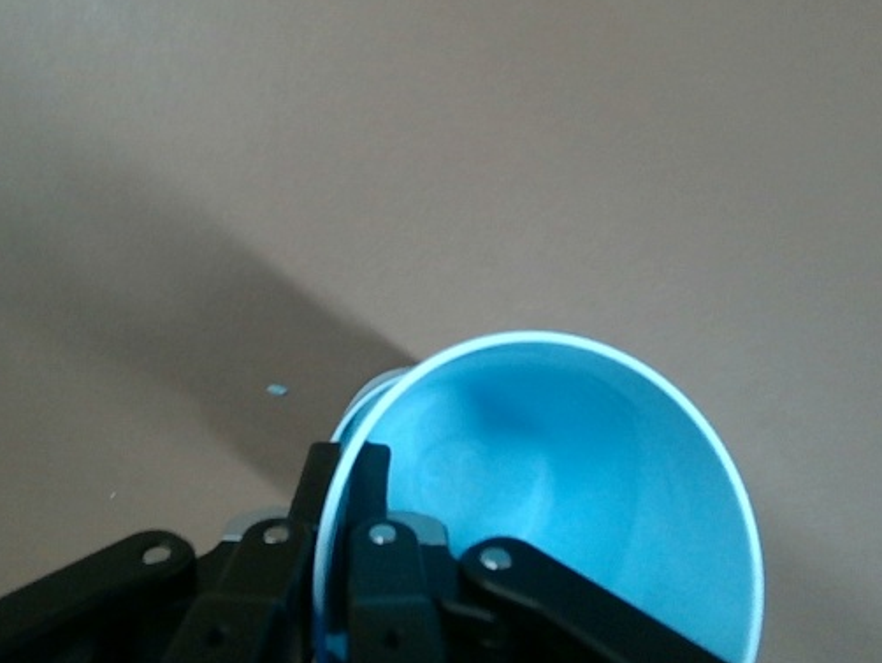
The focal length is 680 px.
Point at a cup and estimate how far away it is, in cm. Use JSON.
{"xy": [547, 438], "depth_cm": 19.8}
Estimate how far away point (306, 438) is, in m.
0.29
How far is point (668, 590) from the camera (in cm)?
15.6
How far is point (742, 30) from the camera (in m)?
0.32
